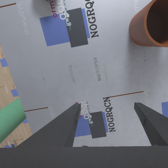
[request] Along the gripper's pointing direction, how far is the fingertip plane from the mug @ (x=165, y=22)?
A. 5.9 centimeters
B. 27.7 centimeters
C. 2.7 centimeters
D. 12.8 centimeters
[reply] D. 12.8 centimeters
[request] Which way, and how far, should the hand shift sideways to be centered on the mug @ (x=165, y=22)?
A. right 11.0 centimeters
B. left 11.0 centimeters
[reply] A. right 11.0 centimeters
